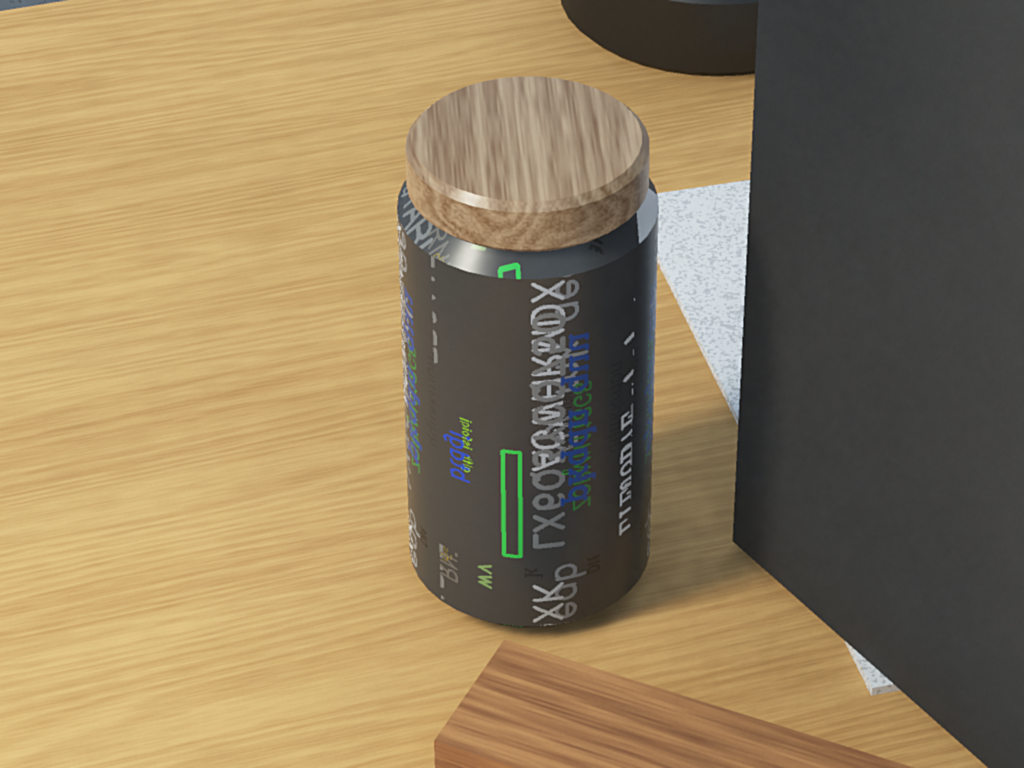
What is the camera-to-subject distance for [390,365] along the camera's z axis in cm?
91.6

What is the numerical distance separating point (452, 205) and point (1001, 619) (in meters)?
0.170

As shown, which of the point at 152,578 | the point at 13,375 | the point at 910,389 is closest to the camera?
the point at 910,389

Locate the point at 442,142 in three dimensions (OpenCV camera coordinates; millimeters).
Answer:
(-17, -60, 756)

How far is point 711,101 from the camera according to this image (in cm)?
103.3

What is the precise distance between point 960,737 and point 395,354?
0.229m

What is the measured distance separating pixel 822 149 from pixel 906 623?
5.13 inches

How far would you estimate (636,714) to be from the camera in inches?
29.77

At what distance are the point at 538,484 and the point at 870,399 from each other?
0.293 ft

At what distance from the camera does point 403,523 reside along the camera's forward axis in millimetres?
857

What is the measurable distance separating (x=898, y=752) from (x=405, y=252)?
0.182 m

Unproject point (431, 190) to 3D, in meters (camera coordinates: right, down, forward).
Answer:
(-0.020, -0.048, 0.744)

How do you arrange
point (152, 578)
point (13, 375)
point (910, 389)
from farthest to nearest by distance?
point (13, 375), point (152, 578), point (910, 389)

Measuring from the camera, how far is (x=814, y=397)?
78.2 cm

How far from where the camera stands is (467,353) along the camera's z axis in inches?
30.00

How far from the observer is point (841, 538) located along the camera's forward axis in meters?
0.796

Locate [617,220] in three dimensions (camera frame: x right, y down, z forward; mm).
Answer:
(26, -41, 747)

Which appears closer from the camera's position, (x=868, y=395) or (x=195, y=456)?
(x=868, y=395)

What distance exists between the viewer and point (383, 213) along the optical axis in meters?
0.981

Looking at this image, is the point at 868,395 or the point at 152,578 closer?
the point at 868,395

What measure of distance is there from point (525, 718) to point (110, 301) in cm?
25.3

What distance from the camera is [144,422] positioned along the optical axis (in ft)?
2.936
